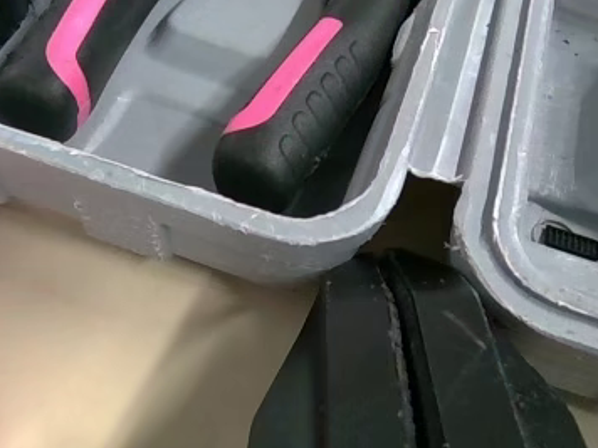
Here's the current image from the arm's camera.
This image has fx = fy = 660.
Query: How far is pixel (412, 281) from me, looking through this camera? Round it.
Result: I'd say 0.08 metres.
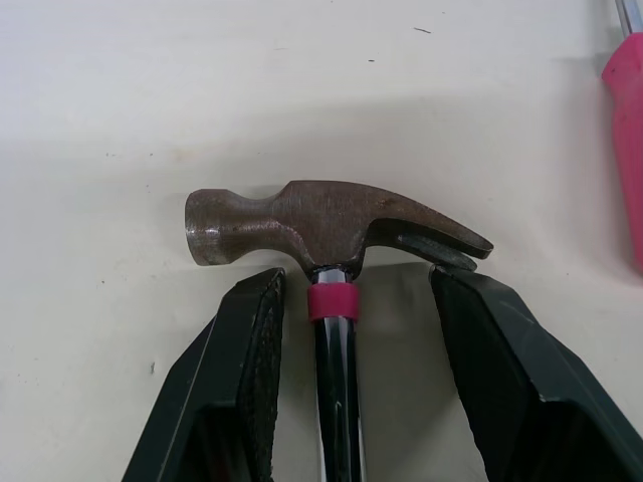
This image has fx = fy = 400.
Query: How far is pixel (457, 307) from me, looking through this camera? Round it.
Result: I'd say 0.09 metres.
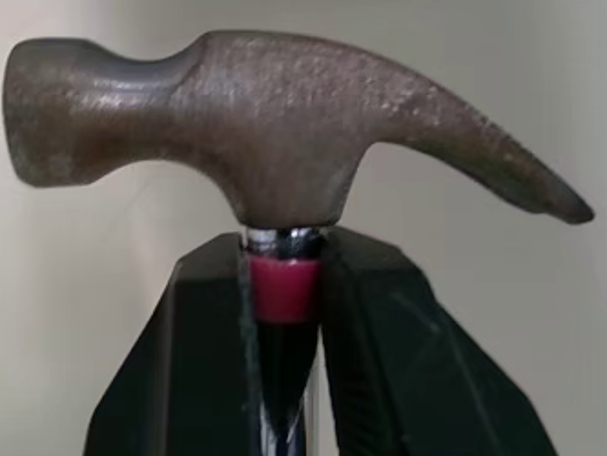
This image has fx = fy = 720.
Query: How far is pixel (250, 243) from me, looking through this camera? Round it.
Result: I'd say 0.09 metres.
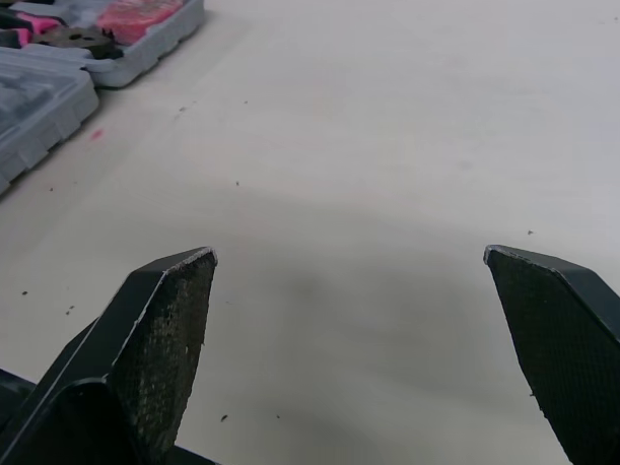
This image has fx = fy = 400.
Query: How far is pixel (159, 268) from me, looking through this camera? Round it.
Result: I'd say 0.07 metres.
